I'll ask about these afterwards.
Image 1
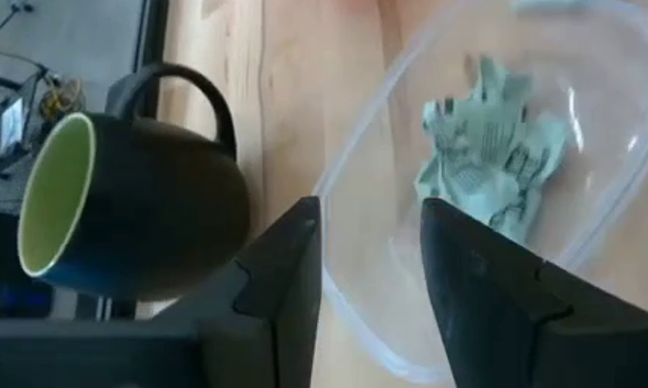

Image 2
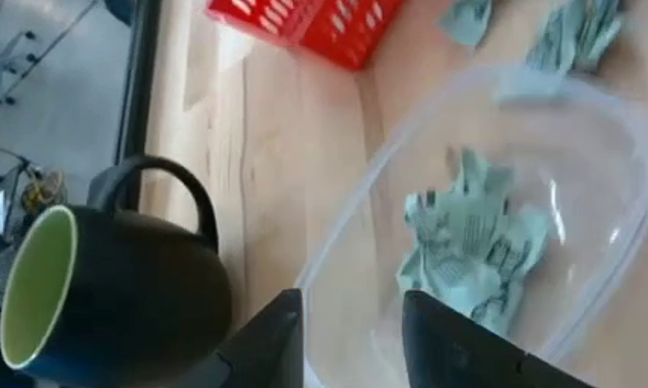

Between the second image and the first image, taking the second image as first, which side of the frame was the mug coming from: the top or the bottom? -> The bottom.
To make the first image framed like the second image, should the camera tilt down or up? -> Up.
